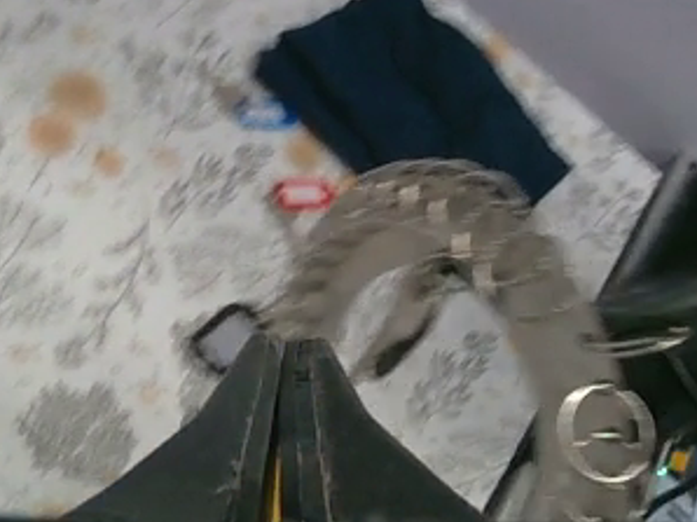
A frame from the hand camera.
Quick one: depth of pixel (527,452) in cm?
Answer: 60.7cm
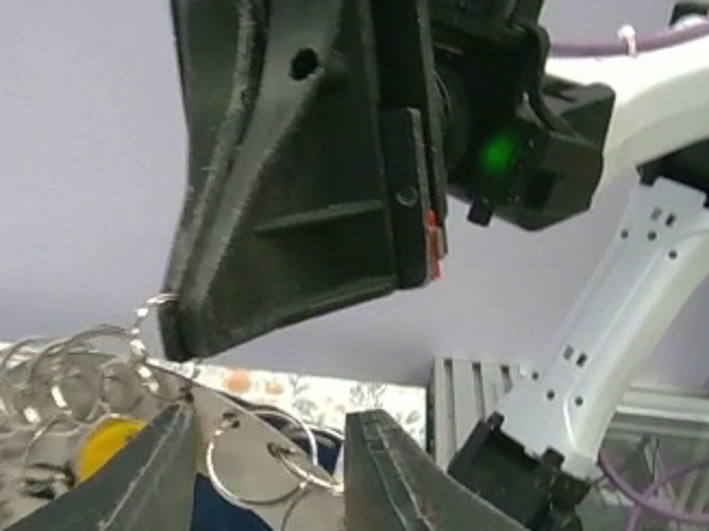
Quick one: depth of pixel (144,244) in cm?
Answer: 86.4cm
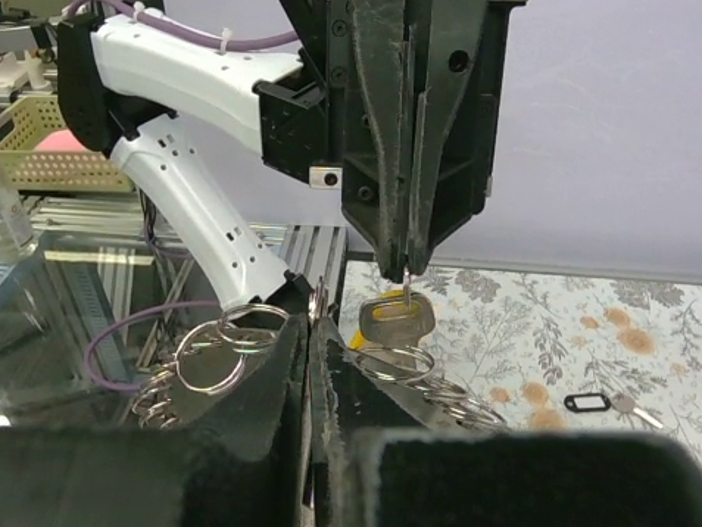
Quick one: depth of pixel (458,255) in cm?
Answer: 87.3cm
